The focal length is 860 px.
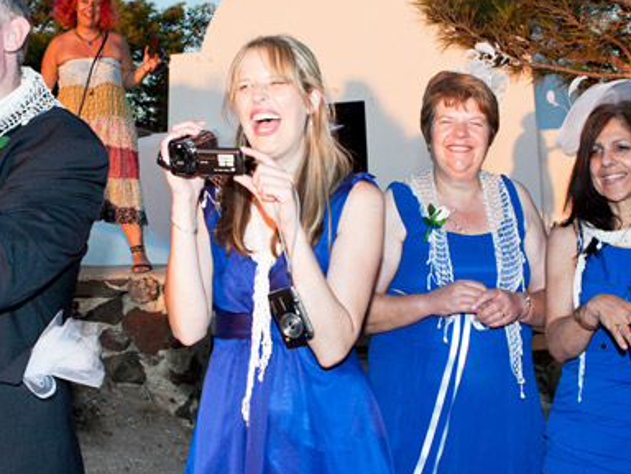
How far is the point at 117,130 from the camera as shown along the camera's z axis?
6620 millimetres

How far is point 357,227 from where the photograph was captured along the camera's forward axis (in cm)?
244

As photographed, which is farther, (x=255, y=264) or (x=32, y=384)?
(x=255, y=264)

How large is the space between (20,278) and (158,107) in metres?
19.7

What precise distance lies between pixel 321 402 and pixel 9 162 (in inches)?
41.2

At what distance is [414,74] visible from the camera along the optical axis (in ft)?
34.6

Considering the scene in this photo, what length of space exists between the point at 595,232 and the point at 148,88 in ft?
61.2

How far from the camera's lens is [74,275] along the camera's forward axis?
7.05 ft

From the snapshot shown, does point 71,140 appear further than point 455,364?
No

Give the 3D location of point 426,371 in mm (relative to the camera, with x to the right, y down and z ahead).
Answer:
(407, 491, 3230)

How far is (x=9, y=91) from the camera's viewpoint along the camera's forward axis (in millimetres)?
2135

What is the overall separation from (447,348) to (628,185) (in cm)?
88

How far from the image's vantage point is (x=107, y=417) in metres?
6.01

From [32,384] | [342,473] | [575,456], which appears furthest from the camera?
[575,456]

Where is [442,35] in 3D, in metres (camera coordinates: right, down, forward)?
(1.23, -1.95, 8.25)

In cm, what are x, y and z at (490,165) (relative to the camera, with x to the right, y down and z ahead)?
(202, -84, 1002)

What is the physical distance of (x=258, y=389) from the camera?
2.38m

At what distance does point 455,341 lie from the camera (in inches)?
127

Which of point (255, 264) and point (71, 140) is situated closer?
point (71, 140)

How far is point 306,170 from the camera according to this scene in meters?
2.54

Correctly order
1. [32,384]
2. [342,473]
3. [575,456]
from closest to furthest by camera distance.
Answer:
[32,384] → [342,473] → [575,456]

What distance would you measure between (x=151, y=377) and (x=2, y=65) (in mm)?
4565

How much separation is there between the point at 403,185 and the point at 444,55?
739cm
